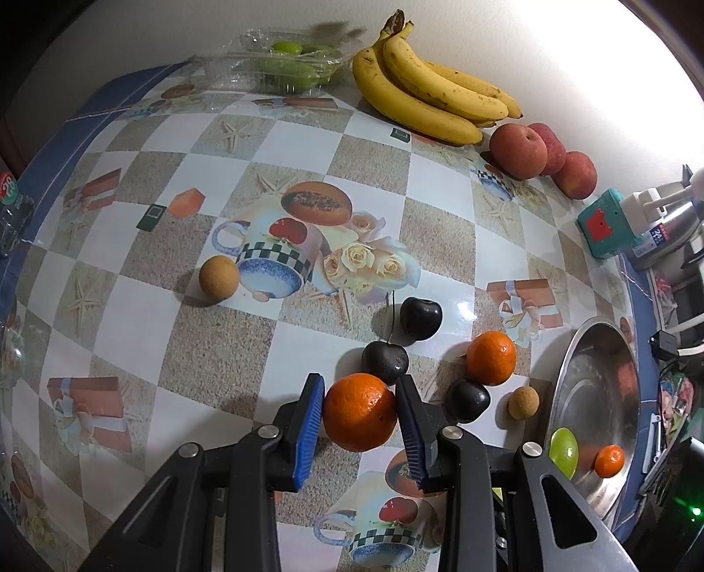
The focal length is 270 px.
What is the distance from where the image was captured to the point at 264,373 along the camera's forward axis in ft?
0.49

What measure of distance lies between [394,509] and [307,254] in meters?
0.18

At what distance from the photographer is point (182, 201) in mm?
168

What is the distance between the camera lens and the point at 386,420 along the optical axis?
110 mm

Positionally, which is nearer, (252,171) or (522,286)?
(252,171)

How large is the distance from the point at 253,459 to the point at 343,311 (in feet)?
0.39

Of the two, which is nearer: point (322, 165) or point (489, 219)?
point (322, 165)

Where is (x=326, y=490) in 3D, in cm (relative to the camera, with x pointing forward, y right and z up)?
(13.5, -1.8, -10.8)

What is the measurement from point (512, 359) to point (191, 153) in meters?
0.31

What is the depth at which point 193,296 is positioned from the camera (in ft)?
0.50

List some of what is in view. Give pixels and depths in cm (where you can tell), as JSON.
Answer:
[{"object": "steel flask", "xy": [669, 229]}, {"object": "teal box", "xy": [607, 229]}, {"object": "orange tangerine", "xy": [360, 412], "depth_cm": 10.7}, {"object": "bowl", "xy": [568, 374]}]

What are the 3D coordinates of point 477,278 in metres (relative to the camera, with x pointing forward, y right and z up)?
(0.200, 0.097, 0.025)

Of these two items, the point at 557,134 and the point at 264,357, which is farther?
the point at 557,134

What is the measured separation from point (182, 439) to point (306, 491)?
0.267 feet

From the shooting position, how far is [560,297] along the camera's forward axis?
0.726ft

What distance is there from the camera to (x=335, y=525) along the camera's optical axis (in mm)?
127

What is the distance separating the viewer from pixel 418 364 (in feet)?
0.56

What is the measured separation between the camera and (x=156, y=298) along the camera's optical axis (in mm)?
145
